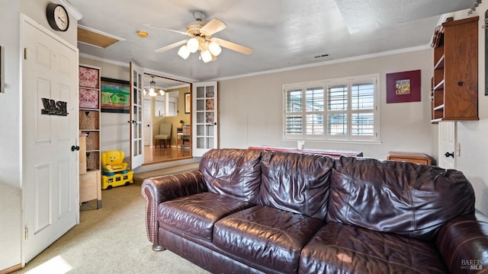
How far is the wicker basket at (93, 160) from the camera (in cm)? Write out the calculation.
Endpoints: (93, 151), (93, 170)
Real size ~ 32.8 cm
Apparent size = 170 - 151 = 19 px
Focal length ~ 220 px
Distance from the camera = focal length * real size / apparent size = 220 * 32.8 / 19 = 379.8 cm
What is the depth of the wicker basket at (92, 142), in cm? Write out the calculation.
Endpoints: (92, 131), (92, 150)
Real size ~ 33.9 cm
Apparent size = 150 - 131 = 19 px
Distance from the camera = focal length * real size / apparent size = 220 * 33.9 / 19 = 392.5 cm
